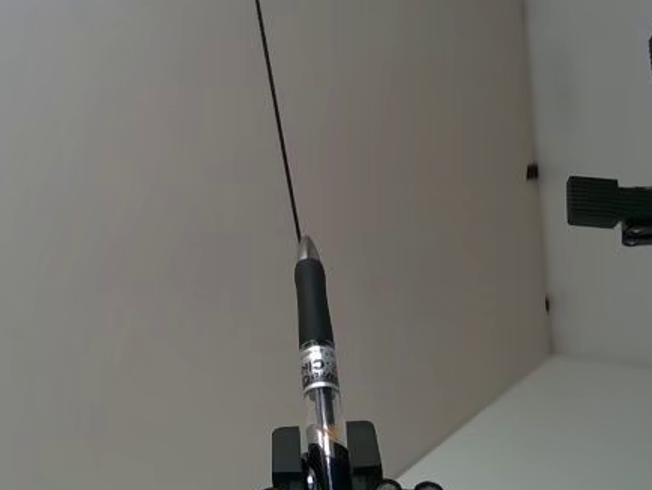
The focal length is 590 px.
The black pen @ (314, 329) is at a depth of 195 mm.
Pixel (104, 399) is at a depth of 390 mm.
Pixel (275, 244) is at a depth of 488 mm.
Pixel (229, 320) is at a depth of 458 mm.
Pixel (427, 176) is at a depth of 610 mm.
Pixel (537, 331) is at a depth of 769 mm.
